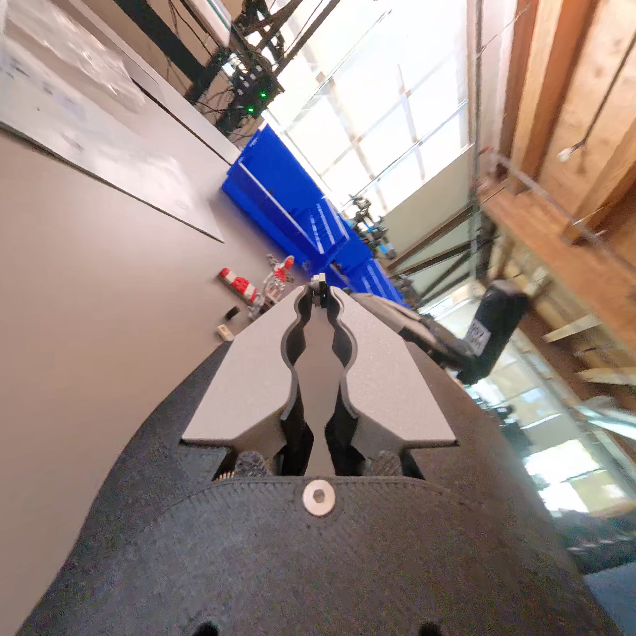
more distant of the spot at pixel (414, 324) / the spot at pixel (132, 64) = the spot at pixel (132, 64)
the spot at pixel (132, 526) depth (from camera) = 5.0 centimeters
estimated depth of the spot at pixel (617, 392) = 496.8 centimeters
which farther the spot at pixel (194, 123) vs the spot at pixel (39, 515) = the spot at pixel (194, 123)
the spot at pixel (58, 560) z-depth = 9.0 centimeters
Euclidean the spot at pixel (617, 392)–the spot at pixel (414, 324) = 732.5 centimeters
